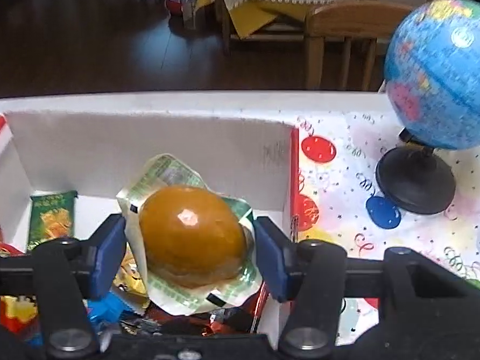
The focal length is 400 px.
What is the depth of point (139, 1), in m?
2.81
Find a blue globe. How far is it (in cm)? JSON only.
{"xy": [454, 76], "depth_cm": 25.8}
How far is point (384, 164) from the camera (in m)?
0.41
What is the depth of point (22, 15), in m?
2.85
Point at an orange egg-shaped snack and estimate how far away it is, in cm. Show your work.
Position in the image: (194, 240)
Endpoints: (183, 185), (203, 285)
Apparent size = √((203 - 183)² + (285 - 185)²) = 102 px
Real size ≈ 3.5 cm
Depth = focal length × real size / apparent size = 400 × 3.5 / 102 = 13.7 cm
